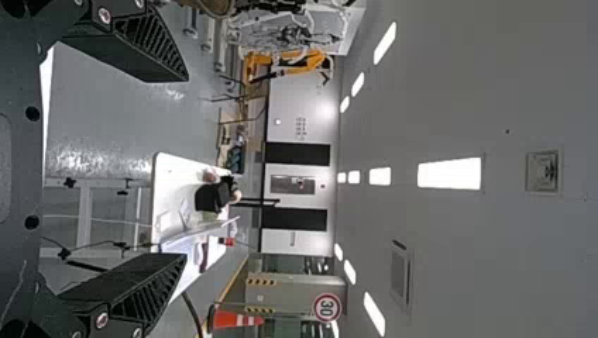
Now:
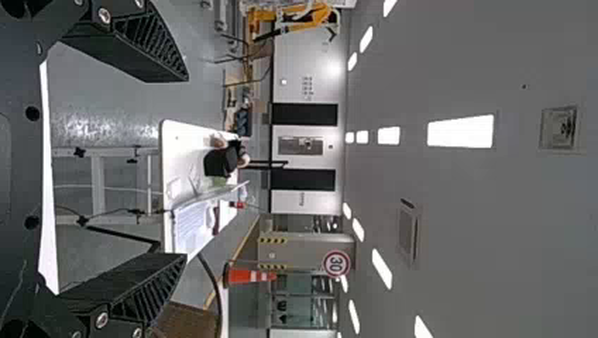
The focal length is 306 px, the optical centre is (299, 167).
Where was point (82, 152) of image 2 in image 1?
[72, 183]
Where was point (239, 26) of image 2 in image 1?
[236, 68]
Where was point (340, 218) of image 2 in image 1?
[331, 260]
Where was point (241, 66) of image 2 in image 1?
[237, 106]
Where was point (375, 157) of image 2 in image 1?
[367, 197]
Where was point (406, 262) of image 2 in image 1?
[400, 307]
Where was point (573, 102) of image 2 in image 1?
[553, 147]
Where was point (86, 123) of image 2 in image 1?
[79, 154]
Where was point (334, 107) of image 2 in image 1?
[327, 148]
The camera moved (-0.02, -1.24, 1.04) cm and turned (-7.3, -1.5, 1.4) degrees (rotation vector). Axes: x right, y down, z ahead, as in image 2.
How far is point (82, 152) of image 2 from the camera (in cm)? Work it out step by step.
Match in image 1: (72, 183)
Lens distortion: small
With the camera's turn undone = (72, 183) rotated by (7.3, 1.5, -1.4) degrees = (84, 149)
Parallax in y = 149 − 152 = -3 px, too small to triangulate
Estimated depth ≈ 116.8 cm
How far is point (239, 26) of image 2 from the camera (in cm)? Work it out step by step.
Match in image 1: (236, 68)
Lens distortion: small
With the camera's turn undone = (236, 68) rotated by (7.3, 1.5, -1.4) degrees = (238, 25)
Parallax in x = 238 − 239 = -1 px, too small to triangulate
Estimated depth ≈ 530.6 cm
